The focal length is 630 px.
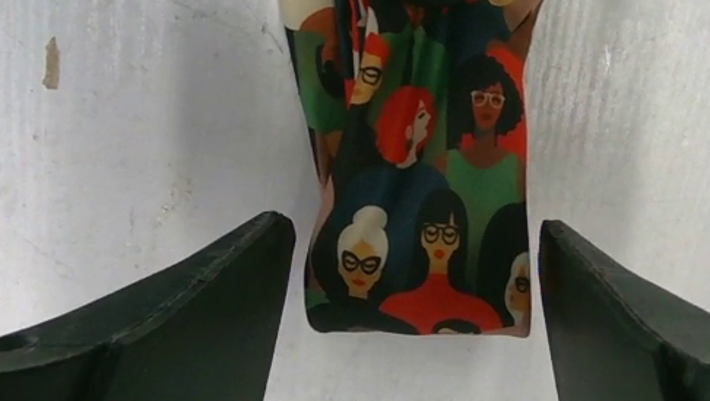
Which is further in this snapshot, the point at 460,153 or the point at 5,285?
the point at 5,285

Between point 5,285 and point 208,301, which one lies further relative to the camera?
point 5,285

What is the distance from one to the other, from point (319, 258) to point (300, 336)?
5.9 cm

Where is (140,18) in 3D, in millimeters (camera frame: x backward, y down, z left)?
(-156, -44, 51)

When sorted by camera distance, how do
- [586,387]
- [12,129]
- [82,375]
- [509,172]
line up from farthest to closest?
1. [12,129]
2. [509,172]
3. [586,387]
4. [82,375]

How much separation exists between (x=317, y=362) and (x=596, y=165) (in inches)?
3.80

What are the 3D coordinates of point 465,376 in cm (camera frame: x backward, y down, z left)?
(-18.8, 5.2, -3.3)

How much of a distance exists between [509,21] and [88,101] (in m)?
0.104

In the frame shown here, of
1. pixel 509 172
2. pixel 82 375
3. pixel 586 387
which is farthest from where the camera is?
pixel 509 172

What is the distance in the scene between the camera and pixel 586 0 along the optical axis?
0.149 metres

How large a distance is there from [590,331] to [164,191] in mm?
116

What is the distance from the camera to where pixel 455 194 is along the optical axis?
12.7 cm

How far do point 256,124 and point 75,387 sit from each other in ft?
0.337

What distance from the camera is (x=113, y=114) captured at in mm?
164

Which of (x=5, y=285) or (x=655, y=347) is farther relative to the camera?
(x=5, y=285)

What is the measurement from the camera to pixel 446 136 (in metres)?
0.129

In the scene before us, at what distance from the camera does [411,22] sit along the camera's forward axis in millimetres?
132

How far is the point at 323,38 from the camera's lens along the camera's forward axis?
0.151 meters

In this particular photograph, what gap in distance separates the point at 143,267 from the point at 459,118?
0.324ft

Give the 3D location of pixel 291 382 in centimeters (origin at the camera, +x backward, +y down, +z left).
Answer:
(-19.0, 5.3, 1.7)

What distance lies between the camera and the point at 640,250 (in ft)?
0.564

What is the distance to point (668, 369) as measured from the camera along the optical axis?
6.5cm

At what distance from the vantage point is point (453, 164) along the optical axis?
5.03 inches
